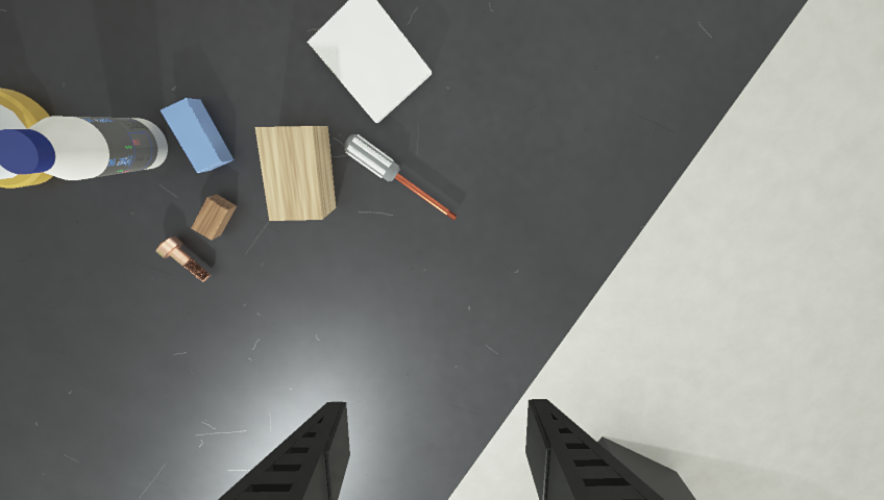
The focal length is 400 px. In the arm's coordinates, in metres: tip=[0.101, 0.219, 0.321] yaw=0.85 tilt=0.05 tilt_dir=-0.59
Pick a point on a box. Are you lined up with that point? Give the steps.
Box: at (370, 56)
Where the gripper would land: (433, 209)
Error right in the picture ≈ -0.054 m
Error up in the picture ≈ 0.140 m
Picture right, in the arm's axes = (cos(yaw), sin(yaw)) = (cos(0.85), sin(0.85)) = (0.660, 0.751)
Picture up, in the arm's axes = (-sin(yaw), cos(yaw)) = (-0.751, 0.660)
Move = error right * picture right + error up * picture up = -0.054 * (0.660, 0.751) + 0.140 * (-0.751, 0.660) = (-0.141, 0.052) m
Target = tip + move = (0.101, 0.219) + (-0.141, 0.052) = (-0.040, 0.271) m
Length of the move = sqrt((-0.141)^2 + 0.052^2) = 0.150 m
Lined up (within 0.02 m)? 0.150 >= 0.02, so no
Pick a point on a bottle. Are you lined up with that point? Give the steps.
Bottle: at (82, 147)
Where the gripper would land: (433, 209)
Error right in the picture ≈ -0.261 m
Error up in the picture ≈ 0.069 m
Picture right, in the arm's axes = (cos(yaw), sin(yaw)) = (cos(0.85), sin(0.85)) = (0.660, 0.751)
Picture up, in the arm's axes = (-sin(yaw), cos(yaw)) = (-0.751, 0.660)
Move = error right * picture right + error up * picture up = -0.261 * (0.660, 0.751) + 0.069 * (-0.751, 0.660) = (-0.224, -0.150) m
Target = tip + move = (0.101, 0.219) + (-0.224, -0.150) = (-0.123, 0.069) m
Length of the move = sqrt((-0.224)^2 + (-0.150)^2) = 0.270 m
Lined up (within 0.02 m)? 0.270 >= 0.02, so no
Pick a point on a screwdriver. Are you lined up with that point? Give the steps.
Screwdriver: at (386, 168)
Where the gripper would land: (433, 209)
Error right in the picture ≈ -0.045 m
Error up in the picture ≈ 0.044 m
Picture right, in the arm's axes = (cos(yaw), sin(yaw)) = (cos(0.85), sin(0.85)) = (0.660, 0.751)
Picture up, in the arm's axes = (-sin(yaw), cos(yaw)) = (-0.751, 0.660)
Move = error right * picture right + error up * picture up = -0.045 * (0.660, 0.751) + 0.044 * (-0.751, 0.660) = (-0.063, -0.005) m
Target = tip + move = (0.101, 0.219) + (-0.063, -0.005) = (0.038, 0.214) m
Length of the move = sqrt((-0.063)^2 + (-0.005)^2) = 0.063 m
Lined up (within 0.02 m)? 0.063 >= 0.02, so no
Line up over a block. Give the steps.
Block: at (296, 172)
Where the gripper would land: (433, 209)
Error right in the picture ≈ -0.119 m
Error up in the picture ≈ 0.045 m
Picture right, in the arm's axes = (cos(yaw), sin(yaw)) = (cos(0.85), sin(0.85)) = (0.660, 0.751)
Picture up, in the arm's axes = (-sin(yaw), cos(yaw)) = (-0.751, 0.660)
Move = error right * picture right + error up * picture up = -0.119 * (0.660, 0.751) + 0.045 * (-0.751, 0.660) = (-0.112, -0.060) m
Target = tip + move = (0.101, 0.219) + (-0.112, -0.060) = (-0.011, 0.159) m
Length of the move = sqrt((-0.112)^2 + (-0.060)^2) = 0.127 m
Lined up already (within 0.02 m)? 0.127 >= 0.02, so no
